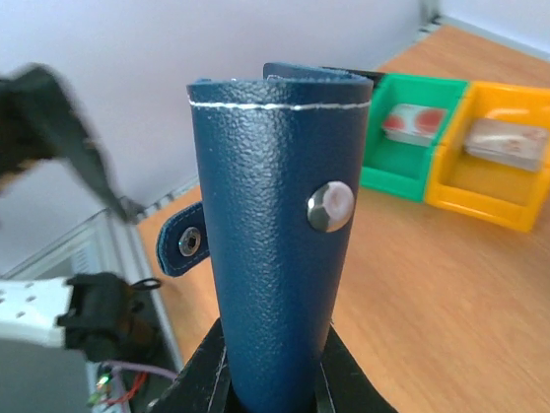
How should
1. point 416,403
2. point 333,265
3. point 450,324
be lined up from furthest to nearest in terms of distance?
point 450,324
point 416,403
point 333,265

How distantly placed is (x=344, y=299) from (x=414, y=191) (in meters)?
0.164

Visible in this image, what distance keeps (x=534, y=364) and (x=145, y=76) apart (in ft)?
2.082

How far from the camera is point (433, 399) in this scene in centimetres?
39.4

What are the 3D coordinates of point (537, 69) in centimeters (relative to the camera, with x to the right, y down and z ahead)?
(41.0, -21.4, 60.1)

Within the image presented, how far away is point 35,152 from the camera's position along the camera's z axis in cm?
21.4

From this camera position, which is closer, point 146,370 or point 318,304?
point 318,304

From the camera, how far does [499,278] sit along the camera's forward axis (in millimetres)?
442

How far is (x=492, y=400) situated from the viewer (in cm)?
37.9

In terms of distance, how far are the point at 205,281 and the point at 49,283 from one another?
209 mm

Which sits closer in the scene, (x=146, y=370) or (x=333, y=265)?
(x=333, y=265)

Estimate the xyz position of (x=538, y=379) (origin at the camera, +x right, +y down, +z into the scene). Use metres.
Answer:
(0.253, 0.167, 0.376)

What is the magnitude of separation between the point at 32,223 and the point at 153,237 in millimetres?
230

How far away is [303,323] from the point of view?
6.1 cm

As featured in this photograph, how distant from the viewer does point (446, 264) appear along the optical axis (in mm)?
471

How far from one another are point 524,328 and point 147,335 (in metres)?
0.440

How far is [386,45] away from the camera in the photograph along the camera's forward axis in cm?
82.8

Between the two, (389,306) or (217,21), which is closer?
(389,306)

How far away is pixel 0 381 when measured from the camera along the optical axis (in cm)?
58.1

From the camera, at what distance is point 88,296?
17.10 inches

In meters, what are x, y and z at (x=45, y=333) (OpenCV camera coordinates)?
(-0.245, 0.136, 0.410)

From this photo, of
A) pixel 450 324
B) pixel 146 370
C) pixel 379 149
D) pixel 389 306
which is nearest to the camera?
pixel 450 324

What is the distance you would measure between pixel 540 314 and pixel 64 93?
1.547 feet
